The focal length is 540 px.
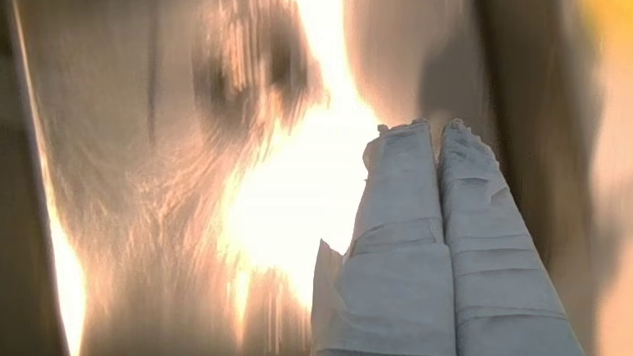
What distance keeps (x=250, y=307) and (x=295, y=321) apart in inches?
1.92

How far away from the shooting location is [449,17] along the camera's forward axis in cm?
50.9

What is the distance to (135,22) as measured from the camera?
56.1cm

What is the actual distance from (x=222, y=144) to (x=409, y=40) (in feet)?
0.703

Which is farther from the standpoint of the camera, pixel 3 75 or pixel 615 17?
pixel 3 75

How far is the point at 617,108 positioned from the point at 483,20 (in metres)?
0.219

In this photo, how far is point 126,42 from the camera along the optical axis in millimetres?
565

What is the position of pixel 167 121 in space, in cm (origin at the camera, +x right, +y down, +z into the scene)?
(-15.0, -5.7, 56.7)

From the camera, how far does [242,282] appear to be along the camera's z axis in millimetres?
571

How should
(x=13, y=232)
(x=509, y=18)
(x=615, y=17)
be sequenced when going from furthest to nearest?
(x=13, y=232) → (x=509, y=18) → (x=615, y=17)

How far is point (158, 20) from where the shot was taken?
557 mm

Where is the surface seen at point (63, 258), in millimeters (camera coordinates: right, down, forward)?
(-264, 84, 598)

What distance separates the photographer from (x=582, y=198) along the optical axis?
30.9cm

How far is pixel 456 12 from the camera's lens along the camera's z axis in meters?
0.506

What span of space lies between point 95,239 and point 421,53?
387 mm

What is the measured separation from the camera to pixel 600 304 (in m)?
0.304

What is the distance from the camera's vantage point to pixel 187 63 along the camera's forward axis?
1.831ft

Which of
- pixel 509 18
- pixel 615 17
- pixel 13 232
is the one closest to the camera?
pixel 615 17

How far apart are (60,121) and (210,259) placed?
209 millimetres

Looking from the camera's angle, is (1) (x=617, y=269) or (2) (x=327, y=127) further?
(2) (x=327, y=127)

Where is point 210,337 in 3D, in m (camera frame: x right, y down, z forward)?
(-0.108, 0.164, 0.571)

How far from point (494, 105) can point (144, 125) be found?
1.150 feet
